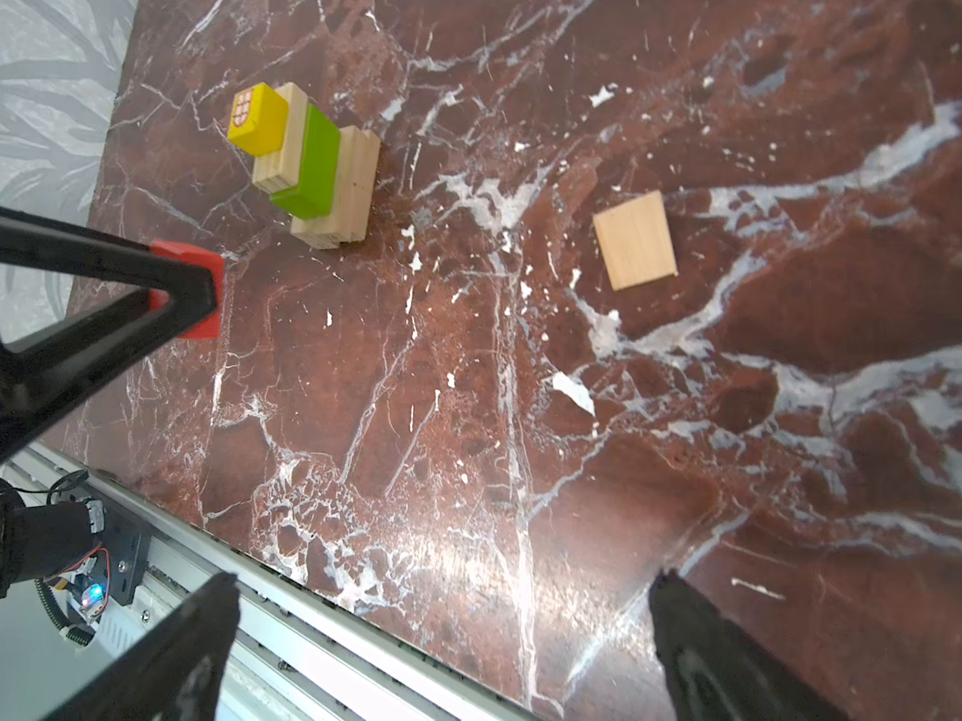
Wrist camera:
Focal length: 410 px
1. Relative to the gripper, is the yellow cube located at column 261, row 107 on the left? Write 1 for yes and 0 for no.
1
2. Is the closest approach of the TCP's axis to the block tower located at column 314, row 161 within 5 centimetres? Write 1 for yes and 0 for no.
0
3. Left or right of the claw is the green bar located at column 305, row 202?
Left.
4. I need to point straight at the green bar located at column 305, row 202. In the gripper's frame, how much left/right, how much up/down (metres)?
Left by 0.087 metres, up by 0.048 metres.
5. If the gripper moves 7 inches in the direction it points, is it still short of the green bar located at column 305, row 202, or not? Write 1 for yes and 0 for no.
1
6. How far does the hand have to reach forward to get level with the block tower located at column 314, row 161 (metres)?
0.246 metres.
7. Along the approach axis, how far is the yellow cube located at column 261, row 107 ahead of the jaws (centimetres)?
22.1 centimetres.
